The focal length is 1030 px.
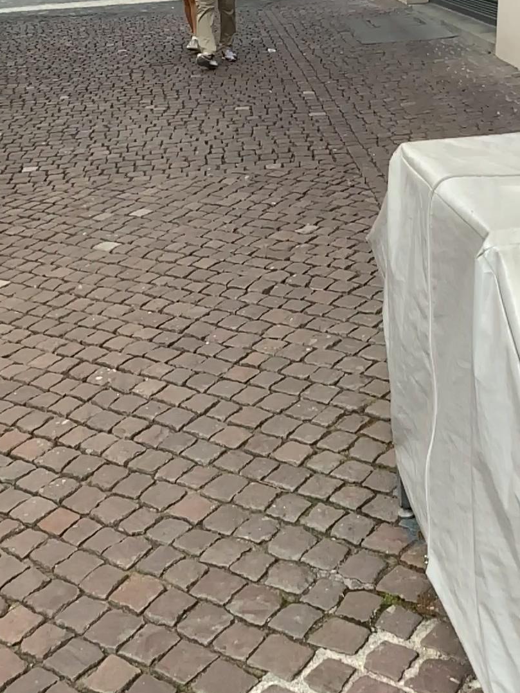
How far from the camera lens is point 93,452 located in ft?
9.51

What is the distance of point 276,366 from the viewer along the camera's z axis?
328 centimetres

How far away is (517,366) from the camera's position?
1.40 m

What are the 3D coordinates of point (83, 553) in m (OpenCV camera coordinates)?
(-0.42, 0.50, 2.47)

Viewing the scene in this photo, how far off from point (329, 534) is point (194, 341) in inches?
48.4

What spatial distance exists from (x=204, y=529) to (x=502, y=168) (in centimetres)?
122

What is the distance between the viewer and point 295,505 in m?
2.55

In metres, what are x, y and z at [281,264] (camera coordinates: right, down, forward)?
(0.08, -0.33, 4.09)

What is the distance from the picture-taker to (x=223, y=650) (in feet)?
6.89

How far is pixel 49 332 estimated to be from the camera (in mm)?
3705

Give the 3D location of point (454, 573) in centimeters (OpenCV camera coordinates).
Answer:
(35, 41, 187)

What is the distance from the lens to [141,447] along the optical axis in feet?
9.48

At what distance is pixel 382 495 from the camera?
255 centimetres

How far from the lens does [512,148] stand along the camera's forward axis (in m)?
1.74
